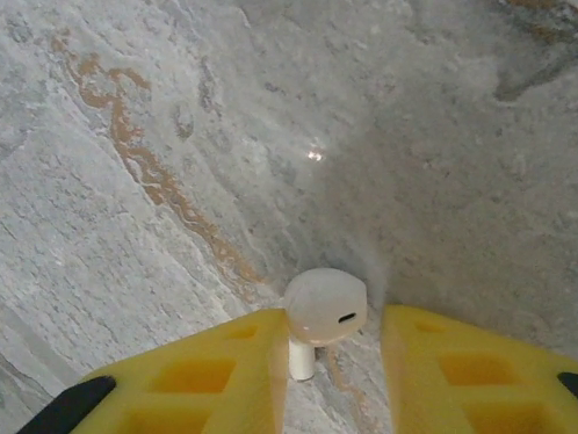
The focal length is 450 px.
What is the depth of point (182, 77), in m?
0.09
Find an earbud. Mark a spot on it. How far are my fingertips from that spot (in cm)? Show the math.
Where the fingertips would meet: pixel (337, 327), depth: about 9.3 cm
Earbud: pixel (324, 299), depth: about 8.7 cm
Ahead = object depth - fingertip depth = 8.7 - 9.3 = -0.6 cm
Right of the fingertips: about -0.3 cm
Down from the fingertips: about -0.8 cm
Straight-line distance = sqrt(ahead^2 + right^2 + down^2) = sqrt((-0.6)^2 + (-0.3)^2 + (-0.8)^2) = 1.0 cm
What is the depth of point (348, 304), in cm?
8.7
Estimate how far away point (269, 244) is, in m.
0.10
